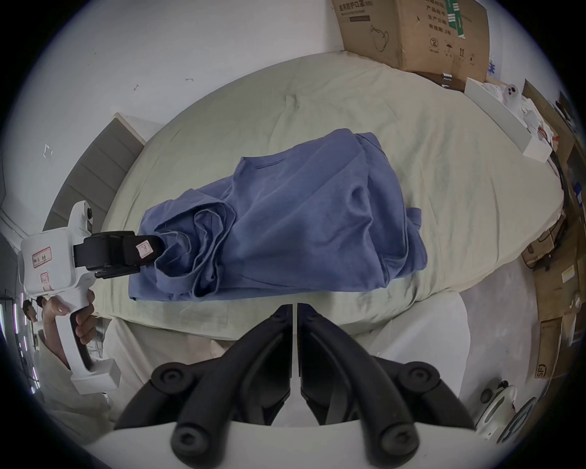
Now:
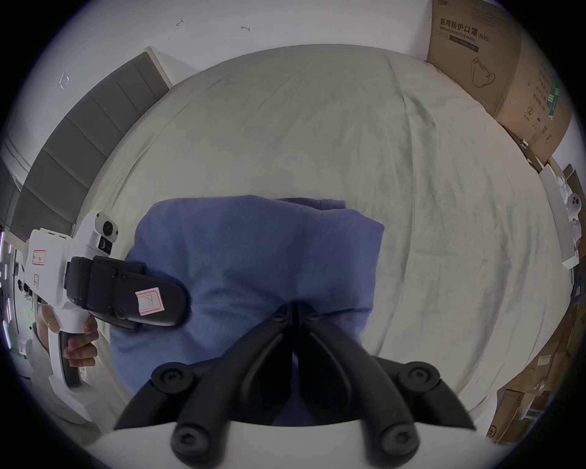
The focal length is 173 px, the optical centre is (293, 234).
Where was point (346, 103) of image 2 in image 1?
[244, 124]
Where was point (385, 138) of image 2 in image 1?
[259, 135]
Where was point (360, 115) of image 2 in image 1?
[249, 128]
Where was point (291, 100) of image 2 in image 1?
[215, 135]
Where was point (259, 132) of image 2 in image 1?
[197, 161]
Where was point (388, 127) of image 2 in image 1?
[264, 126]
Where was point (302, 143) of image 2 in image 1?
[215, 159]
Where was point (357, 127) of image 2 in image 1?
[244, 136]
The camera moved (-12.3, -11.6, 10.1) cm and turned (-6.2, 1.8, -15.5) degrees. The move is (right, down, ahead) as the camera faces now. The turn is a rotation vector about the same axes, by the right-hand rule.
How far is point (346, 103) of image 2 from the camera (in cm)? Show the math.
Match in image 1: (244, 124)
Lens distortion: too large to triangulate
Estimated depth: about 19.8 cm
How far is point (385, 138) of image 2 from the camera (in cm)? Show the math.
Match in image 1: (259, 135)
Lens distortion: too large to triangulate
Estimated depth: about 16.2 cm
